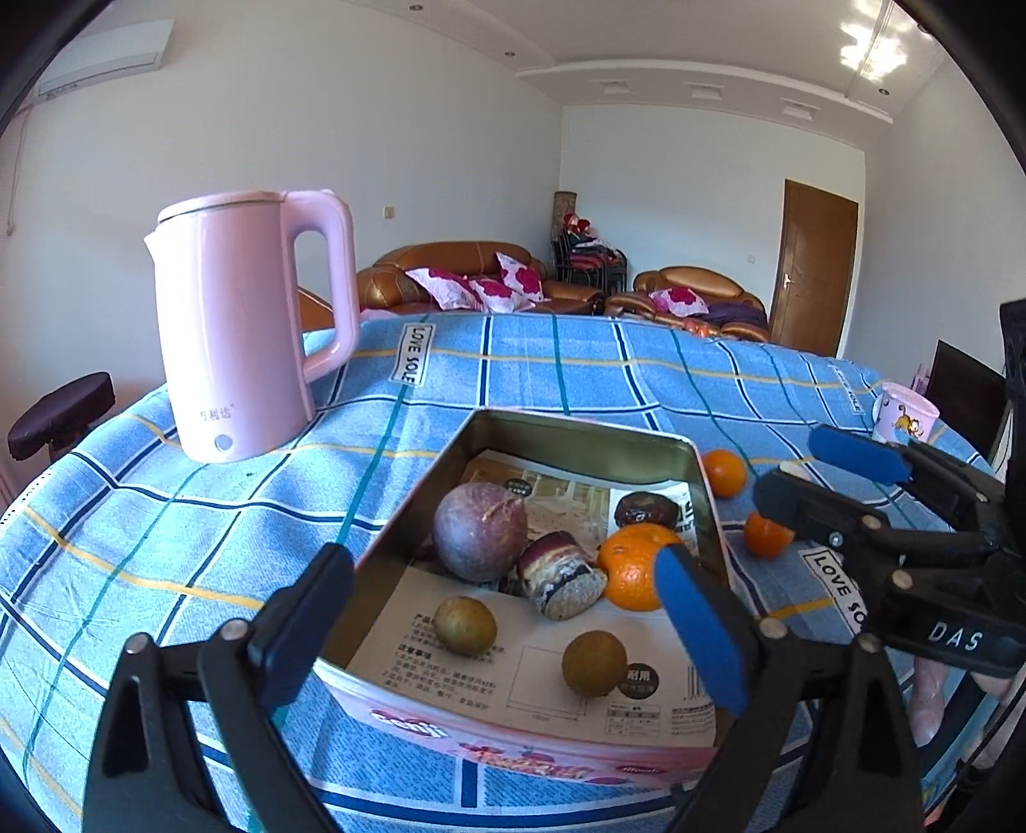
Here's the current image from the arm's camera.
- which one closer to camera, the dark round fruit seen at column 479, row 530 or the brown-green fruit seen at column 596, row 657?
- the brown-green fruit
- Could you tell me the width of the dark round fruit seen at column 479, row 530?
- approx. 4.2 cm
